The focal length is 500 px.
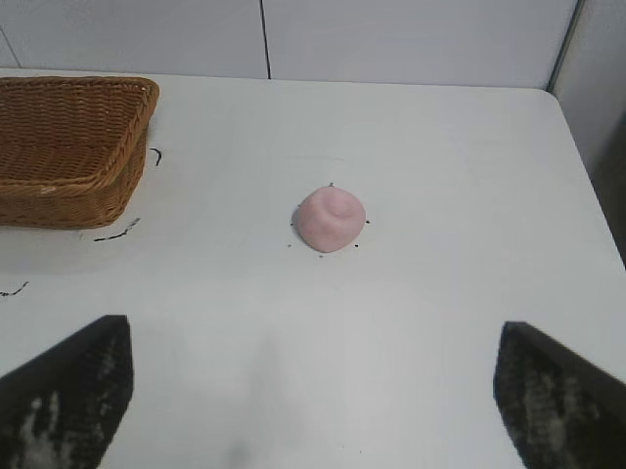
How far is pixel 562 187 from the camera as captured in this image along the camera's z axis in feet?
1.78

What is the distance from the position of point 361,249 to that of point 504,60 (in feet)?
1.22

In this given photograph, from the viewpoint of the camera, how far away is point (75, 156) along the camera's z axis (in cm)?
57.2

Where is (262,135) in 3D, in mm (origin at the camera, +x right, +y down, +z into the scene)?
(-65, -108, 613)

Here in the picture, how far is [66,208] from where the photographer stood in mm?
458

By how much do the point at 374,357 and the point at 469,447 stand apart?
89 millimetres

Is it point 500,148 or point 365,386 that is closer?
point 365,386

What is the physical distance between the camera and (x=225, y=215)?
1.660ft

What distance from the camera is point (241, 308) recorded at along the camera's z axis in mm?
423

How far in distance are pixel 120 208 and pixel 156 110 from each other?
20.0 centimetres

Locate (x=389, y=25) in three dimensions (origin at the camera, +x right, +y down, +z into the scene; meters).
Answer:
(0.094, -0.254, 0.648)

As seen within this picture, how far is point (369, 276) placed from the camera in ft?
1.47

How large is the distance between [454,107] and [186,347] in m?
0.46

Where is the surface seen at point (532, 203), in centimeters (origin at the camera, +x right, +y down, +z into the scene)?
(22.3, -2.1, 52.1)

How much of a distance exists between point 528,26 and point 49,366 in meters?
0.68

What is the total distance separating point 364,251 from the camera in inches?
18.54

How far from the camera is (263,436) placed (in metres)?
0.34

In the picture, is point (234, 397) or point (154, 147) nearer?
point (234, 397)

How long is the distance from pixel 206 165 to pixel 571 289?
0.39m

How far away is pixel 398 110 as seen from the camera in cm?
65.7
